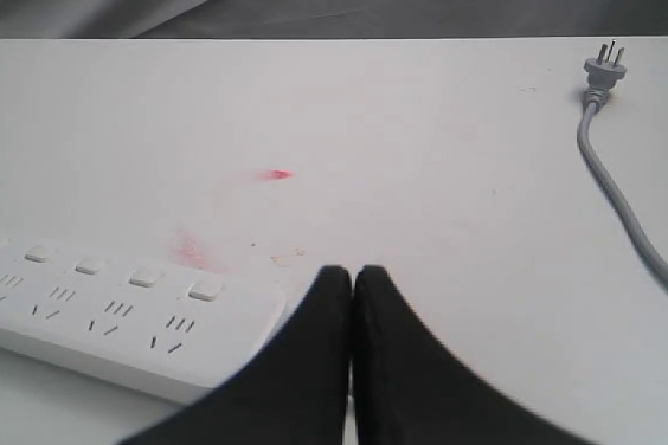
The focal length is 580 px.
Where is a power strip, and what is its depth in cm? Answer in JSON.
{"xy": [162, 329], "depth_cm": 31.3}
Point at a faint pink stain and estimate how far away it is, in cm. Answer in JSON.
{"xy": [273, 174], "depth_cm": 48.0}
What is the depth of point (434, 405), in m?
0.067
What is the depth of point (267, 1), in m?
1.248
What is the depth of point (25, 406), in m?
0.317
